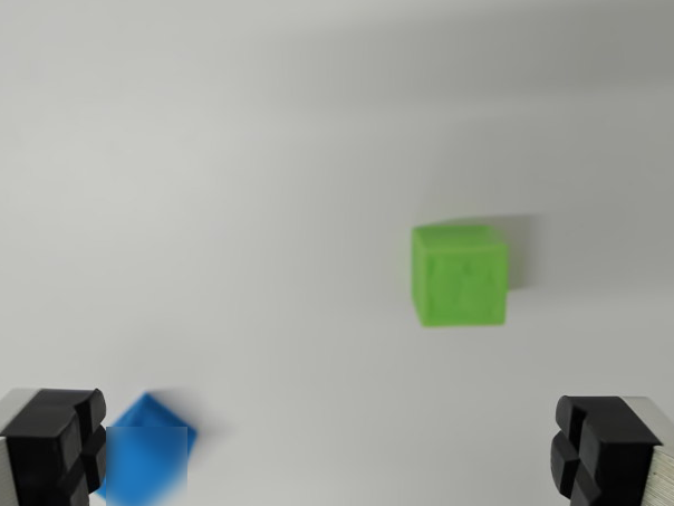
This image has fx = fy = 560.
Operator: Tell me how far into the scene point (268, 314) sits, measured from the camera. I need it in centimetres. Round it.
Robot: 42 cm.
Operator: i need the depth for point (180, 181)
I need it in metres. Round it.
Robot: It's roughly 0.39 m from the lens.
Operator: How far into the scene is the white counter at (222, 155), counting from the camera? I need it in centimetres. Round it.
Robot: Its depth is about 39 cm.
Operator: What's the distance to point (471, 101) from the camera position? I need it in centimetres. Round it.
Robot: The depth is 38 cm.
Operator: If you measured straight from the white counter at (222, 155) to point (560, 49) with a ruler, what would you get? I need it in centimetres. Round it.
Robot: Somewhere around 23 cm.
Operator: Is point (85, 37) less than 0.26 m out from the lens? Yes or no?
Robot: No.
